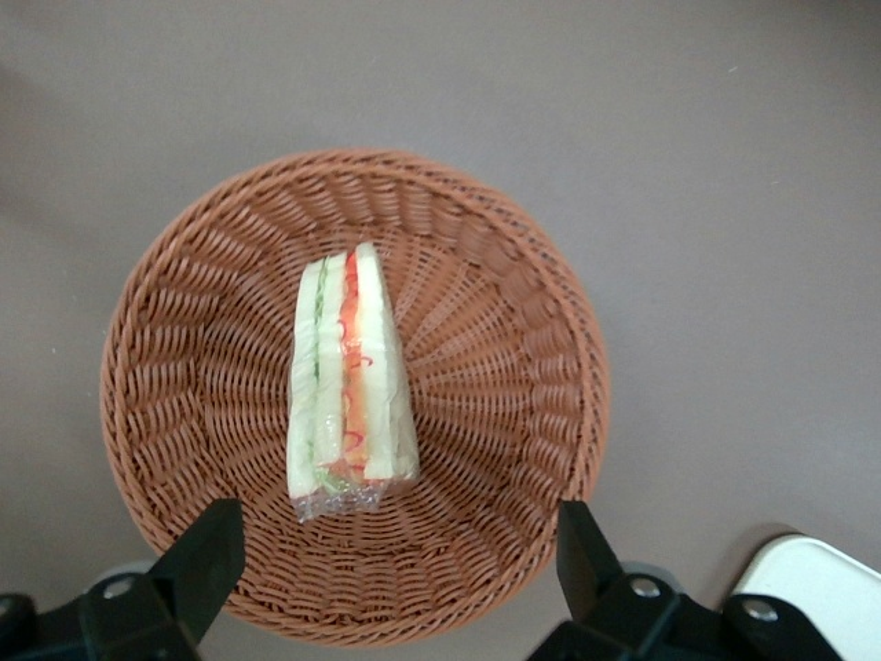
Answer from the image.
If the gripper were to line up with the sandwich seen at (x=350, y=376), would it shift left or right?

Left

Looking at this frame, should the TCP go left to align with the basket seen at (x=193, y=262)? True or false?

True

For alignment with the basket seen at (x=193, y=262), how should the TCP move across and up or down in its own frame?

13.3 centimeters to the left / 7.1 centimeters up

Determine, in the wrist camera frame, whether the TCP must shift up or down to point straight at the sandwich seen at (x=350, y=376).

Up

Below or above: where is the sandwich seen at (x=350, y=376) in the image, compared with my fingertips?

Above

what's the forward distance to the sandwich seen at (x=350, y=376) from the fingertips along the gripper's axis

10.2 centimeters

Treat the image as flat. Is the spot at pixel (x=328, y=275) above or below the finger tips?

Above

